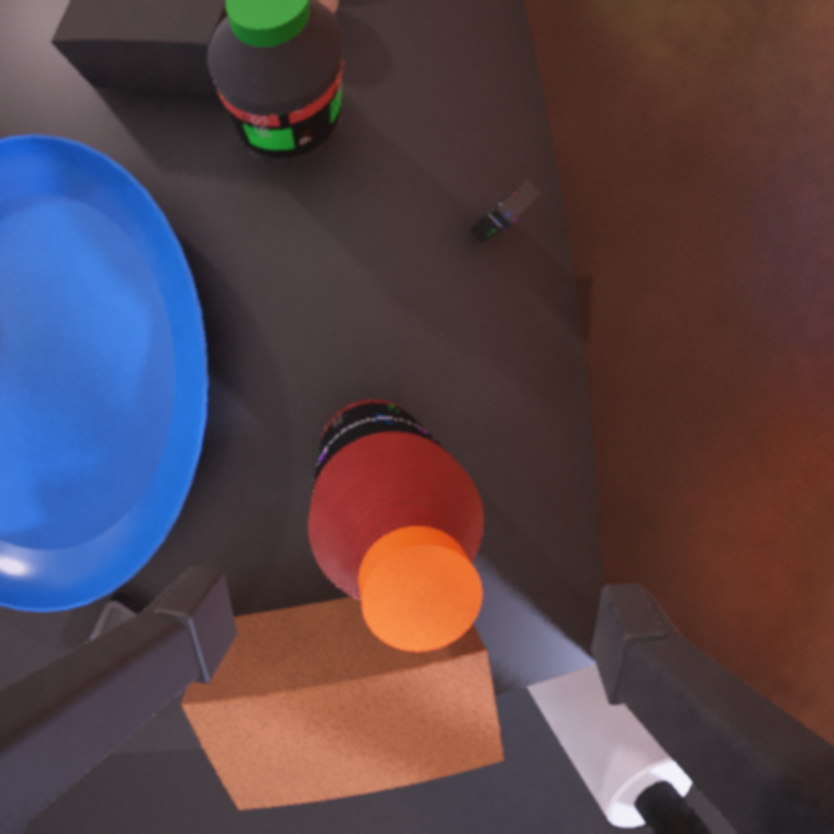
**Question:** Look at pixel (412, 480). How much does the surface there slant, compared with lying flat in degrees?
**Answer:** About 64 degrees.

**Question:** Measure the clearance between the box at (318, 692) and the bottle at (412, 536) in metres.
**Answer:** About 0.053 m.

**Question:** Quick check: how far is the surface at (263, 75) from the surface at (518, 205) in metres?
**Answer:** About 0.129 m.

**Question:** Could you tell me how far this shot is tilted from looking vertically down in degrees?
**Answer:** About 12 degrees.

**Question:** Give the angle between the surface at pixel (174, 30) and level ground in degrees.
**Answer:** About 0 degrees.

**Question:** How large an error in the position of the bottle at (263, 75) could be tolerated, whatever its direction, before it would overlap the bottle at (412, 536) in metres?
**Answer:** About 0.135 m.

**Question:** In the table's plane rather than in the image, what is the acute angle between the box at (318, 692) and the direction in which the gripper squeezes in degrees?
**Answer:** About 10 degrees.

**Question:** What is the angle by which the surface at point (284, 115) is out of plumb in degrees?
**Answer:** About 0 degrees.

